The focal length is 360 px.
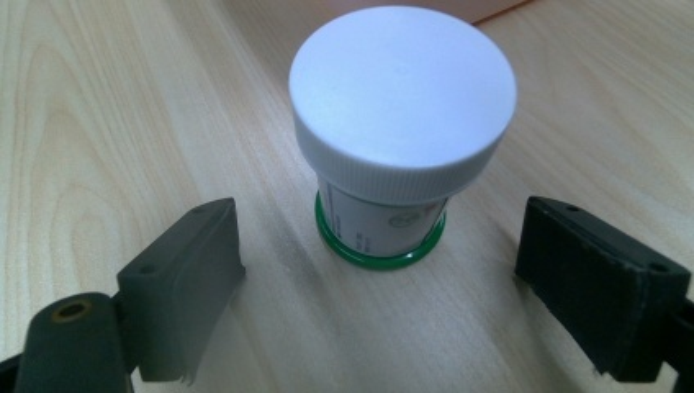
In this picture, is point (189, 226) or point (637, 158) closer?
point (189, 226)

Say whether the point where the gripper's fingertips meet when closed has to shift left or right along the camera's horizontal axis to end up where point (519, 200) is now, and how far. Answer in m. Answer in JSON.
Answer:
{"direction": "right", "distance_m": 0.046}

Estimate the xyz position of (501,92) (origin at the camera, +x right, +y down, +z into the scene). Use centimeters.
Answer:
(2.7, -1.8, 6.1)

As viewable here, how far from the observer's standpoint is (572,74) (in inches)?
5.49

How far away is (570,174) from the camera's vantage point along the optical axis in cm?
11.7

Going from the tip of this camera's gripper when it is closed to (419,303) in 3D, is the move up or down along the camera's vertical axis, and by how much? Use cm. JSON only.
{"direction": "down", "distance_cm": 2.3}

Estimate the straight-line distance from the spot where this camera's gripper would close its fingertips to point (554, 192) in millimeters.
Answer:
58

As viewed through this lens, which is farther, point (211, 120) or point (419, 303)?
point (211, 120)

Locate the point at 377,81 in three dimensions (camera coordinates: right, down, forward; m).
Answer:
(0.005, -0.020, 0.062)

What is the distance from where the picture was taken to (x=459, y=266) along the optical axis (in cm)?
10.2

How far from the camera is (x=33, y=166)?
12.0 centimetres

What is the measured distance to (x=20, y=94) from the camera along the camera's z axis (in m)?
0.137

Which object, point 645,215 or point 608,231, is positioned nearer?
point 608,231

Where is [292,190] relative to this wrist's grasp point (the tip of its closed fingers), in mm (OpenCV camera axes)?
(-26, -8, 2)

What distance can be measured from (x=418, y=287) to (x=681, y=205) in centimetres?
8.9

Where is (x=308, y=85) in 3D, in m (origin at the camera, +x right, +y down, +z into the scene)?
(-0.007, -0.019, 0.062)

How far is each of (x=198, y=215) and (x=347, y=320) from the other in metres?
0.047

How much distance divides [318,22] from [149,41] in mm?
73

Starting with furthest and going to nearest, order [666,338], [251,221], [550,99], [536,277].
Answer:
[550,99]
[251,221]
[536,277]
[666,338]

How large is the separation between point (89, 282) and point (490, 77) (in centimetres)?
11.5

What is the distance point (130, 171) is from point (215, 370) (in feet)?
0.237

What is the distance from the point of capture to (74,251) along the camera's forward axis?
0.105 meters

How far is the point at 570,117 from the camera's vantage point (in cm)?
12.9

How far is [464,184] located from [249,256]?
0.222 feet

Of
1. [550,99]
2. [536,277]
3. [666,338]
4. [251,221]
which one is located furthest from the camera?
[550,99]

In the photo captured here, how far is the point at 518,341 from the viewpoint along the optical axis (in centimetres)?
9.2

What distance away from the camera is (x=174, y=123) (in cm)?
12.9
